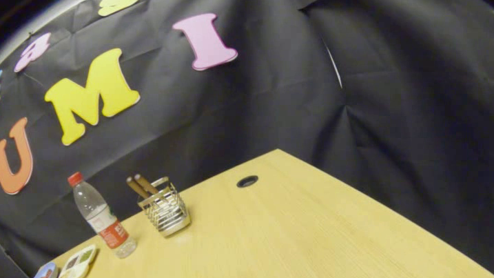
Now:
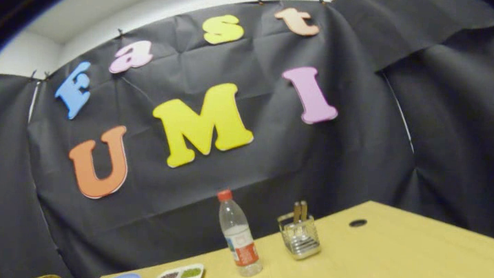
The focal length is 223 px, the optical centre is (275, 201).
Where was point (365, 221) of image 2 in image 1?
[256, 178]
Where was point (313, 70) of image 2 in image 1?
[210, 16]
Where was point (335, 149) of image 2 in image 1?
[239, 93]
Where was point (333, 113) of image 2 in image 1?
[232, 55]
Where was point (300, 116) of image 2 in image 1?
[191, 64]
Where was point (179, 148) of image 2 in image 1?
[70, 125]
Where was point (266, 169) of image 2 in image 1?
[155, 127]
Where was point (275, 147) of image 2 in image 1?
[163, 102]
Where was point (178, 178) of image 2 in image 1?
[74, 155]
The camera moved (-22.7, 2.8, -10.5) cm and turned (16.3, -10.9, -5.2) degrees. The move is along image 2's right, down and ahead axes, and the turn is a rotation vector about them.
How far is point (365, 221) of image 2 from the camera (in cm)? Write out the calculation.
Same point in image 1: (256, 178)
Lens distortion: too large to triangulate
Depth ≈ 66.9 cm
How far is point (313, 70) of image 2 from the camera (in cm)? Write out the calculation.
Same point in image 1: (210, 16)
Lens distortion: too large to triangulate
Depth ≈ 83.0 cm
